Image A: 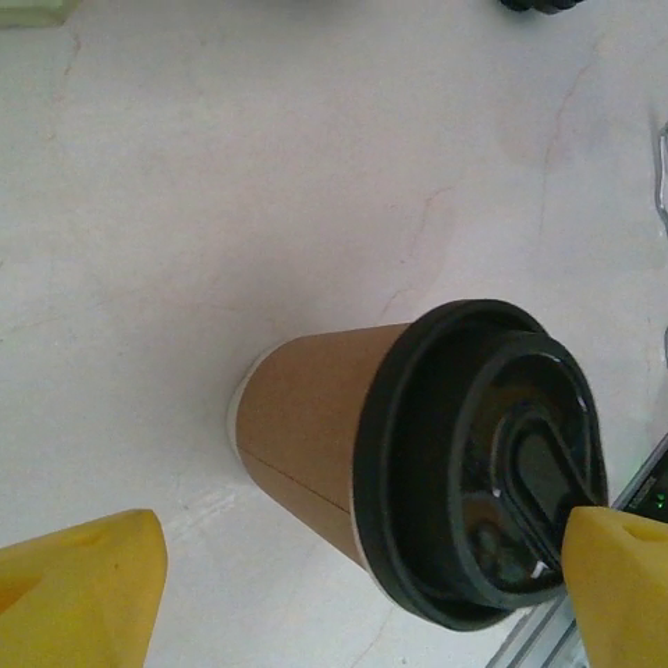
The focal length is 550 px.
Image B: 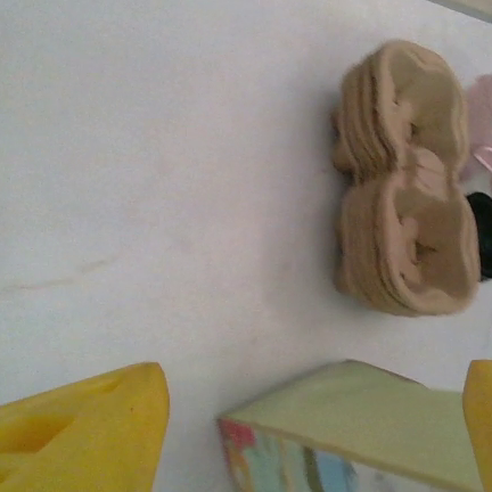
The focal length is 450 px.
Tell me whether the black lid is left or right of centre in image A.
Right
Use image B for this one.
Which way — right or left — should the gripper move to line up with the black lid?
Right
